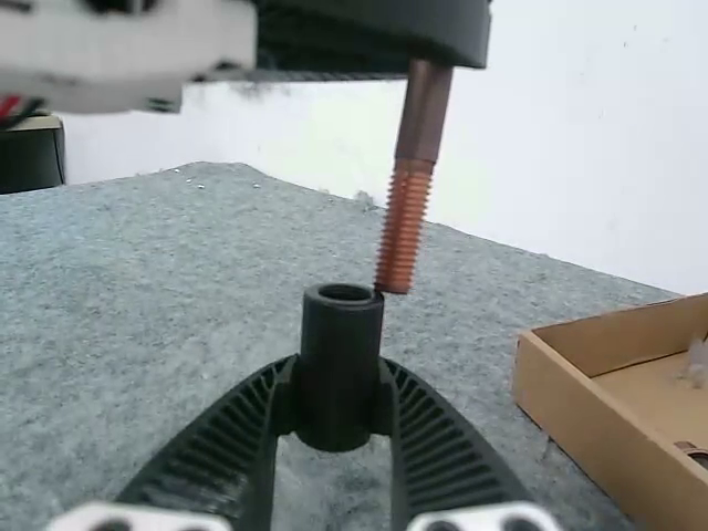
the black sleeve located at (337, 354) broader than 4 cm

no

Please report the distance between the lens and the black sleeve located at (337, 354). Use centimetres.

11.1 cm

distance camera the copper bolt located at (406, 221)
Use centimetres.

11.1 cm

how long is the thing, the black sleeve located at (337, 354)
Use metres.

0.039 m

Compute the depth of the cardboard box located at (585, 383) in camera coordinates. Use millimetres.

194 mm

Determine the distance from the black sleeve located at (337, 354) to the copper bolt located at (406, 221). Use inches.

1.3 in

